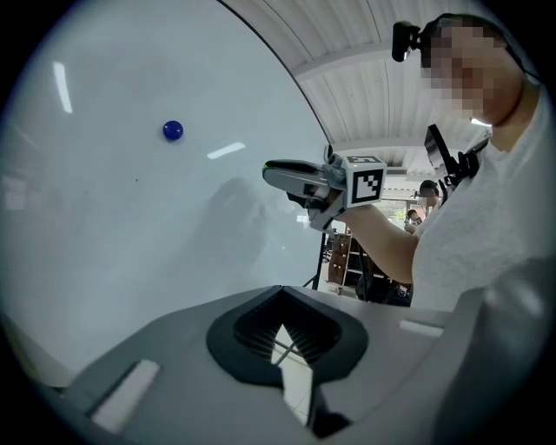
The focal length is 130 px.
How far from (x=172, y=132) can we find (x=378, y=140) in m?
2.982

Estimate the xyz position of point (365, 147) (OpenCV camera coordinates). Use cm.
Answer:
(163.1, -141.4, 203.2)

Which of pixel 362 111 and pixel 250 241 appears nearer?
pixel 250 241

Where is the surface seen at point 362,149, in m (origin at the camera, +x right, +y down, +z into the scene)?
(1.610, -1.406, 2.094)

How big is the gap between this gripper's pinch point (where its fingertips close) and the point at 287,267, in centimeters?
34.9

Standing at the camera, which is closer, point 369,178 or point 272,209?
point 369,178

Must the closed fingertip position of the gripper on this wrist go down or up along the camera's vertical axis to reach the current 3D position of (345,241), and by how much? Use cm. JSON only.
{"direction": "down", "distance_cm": 26.4}

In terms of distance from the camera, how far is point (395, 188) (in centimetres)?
356.0

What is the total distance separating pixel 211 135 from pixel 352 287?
2.411 m

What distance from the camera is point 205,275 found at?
0.203 meters

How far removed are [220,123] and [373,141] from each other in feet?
9.449

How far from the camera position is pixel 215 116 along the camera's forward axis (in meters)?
0.181

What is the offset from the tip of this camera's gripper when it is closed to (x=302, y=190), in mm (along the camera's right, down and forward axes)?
(28, -101, 86)

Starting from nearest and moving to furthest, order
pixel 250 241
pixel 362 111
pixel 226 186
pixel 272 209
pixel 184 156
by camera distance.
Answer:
pixel 184 156
pixel 226 186
pixel 250 241
pixel 272 209
pixel 362 111

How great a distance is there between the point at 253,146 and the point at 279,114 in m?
0.177

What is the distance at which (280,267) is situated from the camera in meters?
0.398

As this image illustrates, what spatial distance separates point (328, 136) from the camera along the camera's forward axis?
2236mm

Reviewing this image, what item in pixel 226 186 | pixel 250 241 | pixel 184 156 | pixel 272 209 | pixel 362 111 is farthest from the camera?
pixel 362 111

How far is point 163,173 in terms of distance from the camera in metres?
0.138

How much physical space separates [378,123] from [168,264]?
110.90 inches

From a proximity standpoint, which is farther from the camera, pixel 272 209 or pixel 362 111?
pixel 362 111

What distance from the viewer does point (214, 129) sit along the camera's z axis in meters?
0.187

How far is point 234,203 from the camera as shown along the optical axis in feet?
0.803

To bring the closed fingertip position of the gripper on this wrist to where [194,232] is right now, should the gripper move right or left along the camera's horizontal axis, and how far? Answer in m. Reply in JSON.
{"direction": "left", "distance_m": 0.142}

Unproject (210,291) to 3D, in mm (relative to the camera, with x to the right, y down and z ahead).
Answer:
(-127, 130, 210)

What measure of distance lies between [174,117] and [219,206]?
161 millimetres

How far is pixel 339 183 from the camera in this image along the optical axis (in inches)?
7.05
